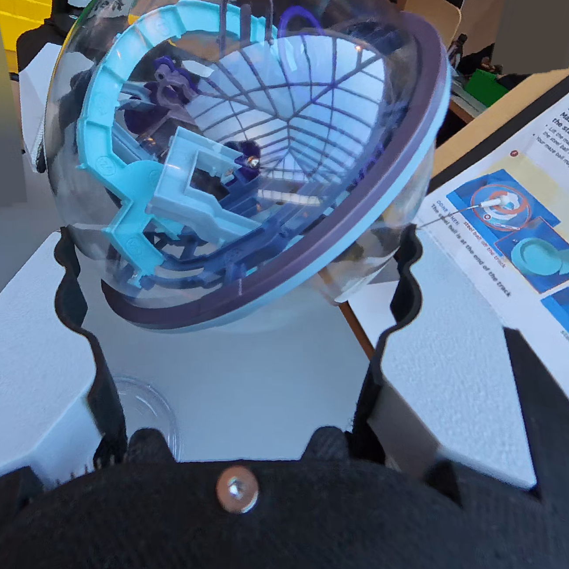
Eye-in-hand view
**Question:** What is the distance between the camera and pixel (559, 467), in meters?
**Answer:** About 0.066 meters.

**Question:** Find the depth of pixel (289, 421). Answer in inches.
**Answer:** The depth is 14.7 inches.

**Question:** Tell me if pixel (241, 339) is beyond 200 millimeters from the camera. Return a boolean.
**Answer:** True

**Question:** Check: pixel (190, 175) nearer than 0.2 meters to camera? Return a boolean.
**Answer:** True

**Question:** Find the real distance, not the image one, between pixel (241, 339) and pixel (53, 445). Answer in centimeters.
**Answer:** That's roughly 33.8 centimeters.

